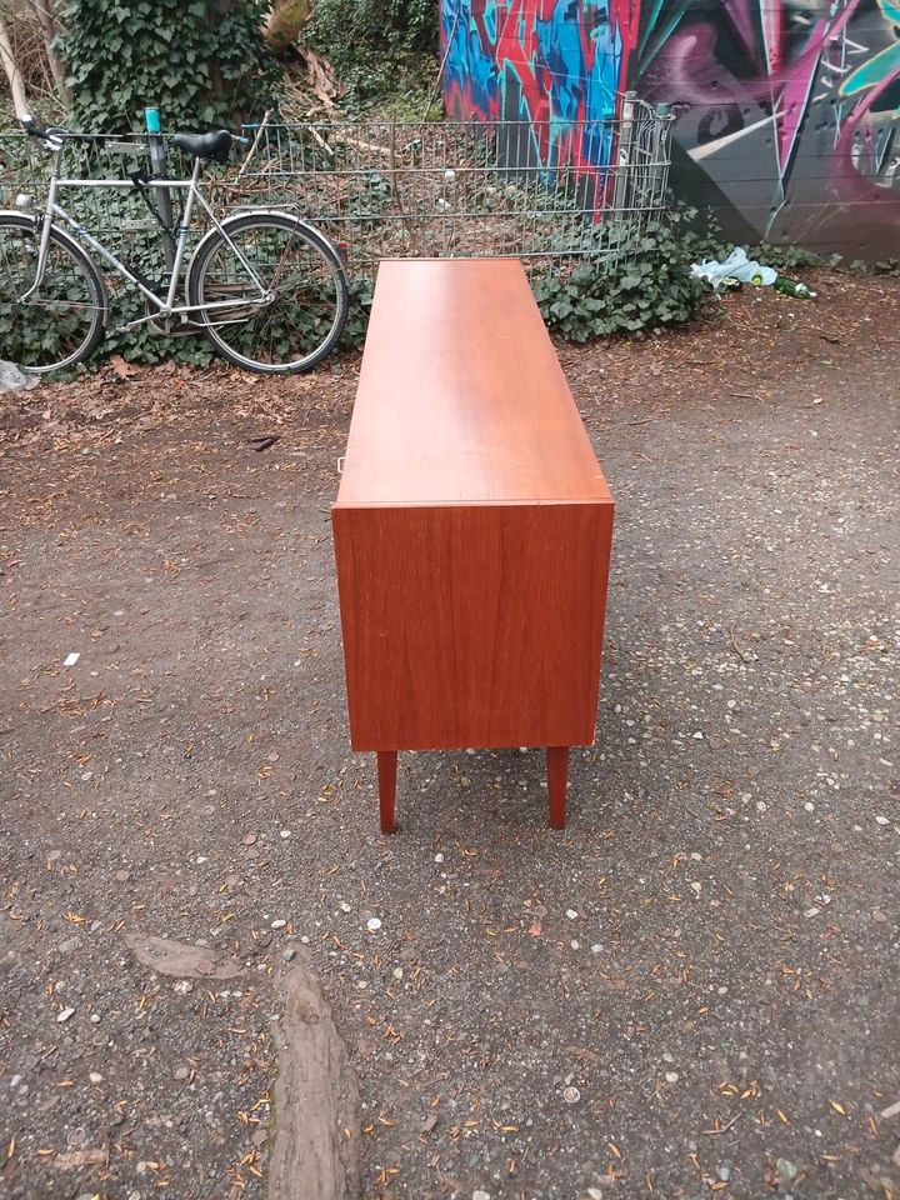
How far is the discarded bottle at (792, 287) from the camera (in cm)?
613.7
